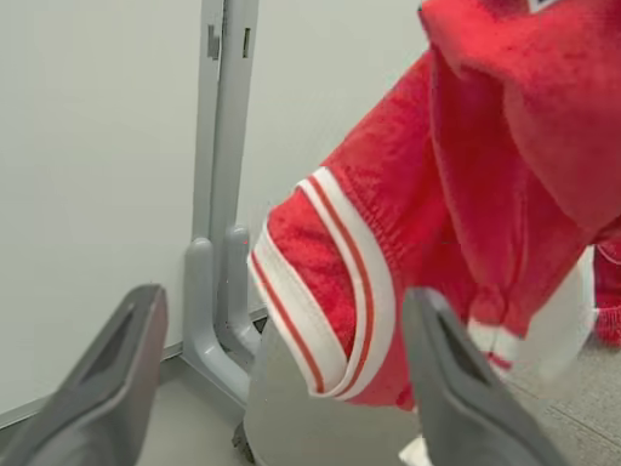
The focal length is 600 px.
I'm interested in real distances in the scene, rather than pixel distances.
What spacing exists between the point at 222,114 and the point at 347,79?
230 millimetres

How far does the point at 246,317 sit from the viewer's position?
2.917ft

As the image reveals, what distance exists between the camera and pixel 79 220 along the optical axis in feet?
2.084

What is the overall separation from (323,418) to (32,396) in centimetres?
37.4

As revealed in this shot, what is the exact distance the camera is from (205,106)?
0.717 m

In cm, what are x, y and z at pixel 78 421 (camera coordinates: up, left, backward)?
(-2.5, 3.0, -7.3)

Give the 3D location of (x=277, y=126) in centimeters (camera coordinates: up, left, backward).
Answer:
(14.5, 4.5, -81.8)

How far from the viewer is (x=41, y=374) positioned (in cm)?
66.5

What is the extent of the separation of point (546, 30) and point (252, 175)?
0.675m

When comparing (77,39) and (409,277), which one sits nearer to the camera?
(409,277)

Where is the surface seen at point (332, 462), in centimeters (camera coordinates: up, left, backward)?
(-20.6, -2.1, -52.0)

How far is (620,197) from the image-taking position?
17.5 cm

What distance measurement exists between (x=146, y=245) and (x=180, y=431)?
0.861 feet

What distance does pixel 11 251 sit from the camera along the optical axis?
1.924 feet

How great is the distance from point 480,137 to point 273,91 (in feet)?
2.050

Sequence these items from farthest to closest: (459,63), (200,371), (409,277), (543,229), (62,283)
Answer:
1. (200,371)
2. (62,283)
3. (409,277)
4. (543,229)
5. (459,63)

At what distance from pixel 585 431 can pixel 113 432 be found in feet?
1.323

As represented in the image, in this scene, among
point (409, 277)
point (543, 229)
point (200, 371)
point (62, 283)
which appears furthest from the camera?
point (200, 371)

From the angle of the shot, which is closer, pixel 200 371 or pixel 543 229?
pixel 543 229

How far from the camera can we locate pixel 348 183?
0.772 ft

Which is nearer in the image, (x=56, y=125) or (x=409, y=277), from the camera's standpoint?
(x=409, y=277)

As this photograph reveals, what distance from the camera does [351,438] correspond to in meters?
0.500

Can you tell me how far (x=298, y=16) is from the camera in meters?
0.775
